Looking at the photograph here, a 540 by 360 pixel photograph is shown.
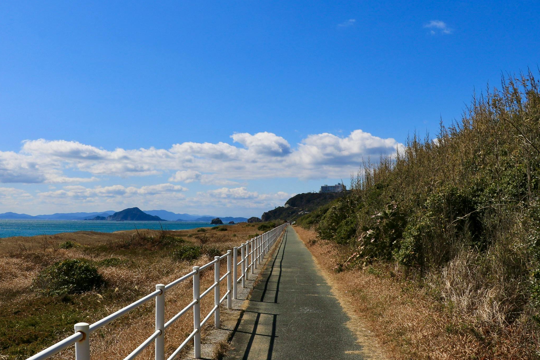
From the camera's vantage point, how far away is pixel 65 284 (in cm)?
1378

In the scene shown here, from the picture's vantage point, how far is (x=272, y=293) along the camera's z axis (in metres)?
11.5

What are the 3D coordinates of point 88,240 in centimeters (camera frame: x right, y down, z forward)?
(-1751, 585, 4059)

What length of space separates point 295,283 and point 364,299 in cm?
353

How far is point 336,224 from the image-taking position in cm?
2322

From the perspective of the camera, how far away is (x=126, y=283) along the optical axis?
15082 millimetres

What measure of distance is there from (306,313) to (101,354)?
431 cm

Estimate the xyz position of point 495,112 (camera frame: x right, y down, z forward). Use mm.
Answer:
(6116, -1823, 12375)

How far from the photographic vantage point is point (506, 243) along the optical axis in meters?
7.15

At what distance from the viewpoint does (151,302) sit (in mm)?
12135

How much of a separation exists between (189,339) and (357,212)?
41.9 ft

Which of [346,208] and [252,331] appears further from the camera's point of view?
[346,208]

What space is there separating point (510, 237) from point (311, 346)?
11.6 ft

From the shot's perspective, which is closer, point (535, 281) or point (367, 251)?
point (535, 281)

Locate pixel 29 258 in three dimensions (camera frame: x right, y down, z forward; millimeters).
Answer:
(-11739, 3833, 20300)

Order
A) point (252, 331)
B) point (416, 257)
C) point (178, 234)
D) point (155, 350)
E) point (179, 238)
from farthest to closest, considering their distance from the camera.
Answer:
point (178, 234) > point (179, 238) > point (416, 257) > point (252, 331) > point (155, 350)

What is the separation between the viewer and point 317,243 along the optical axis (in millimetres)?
28377

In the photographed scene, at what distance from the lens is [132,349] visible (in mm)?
6256

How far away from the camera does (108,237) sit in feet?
147

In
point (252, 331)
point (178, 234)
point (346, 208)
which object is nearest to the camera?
point (252, 331)

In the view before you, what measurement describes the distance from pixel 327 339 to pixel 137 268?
12.8 m

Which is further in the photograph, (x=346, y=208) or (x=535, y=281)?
(x=346, y=208)

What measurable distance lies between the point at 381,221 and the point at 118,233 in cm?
4661
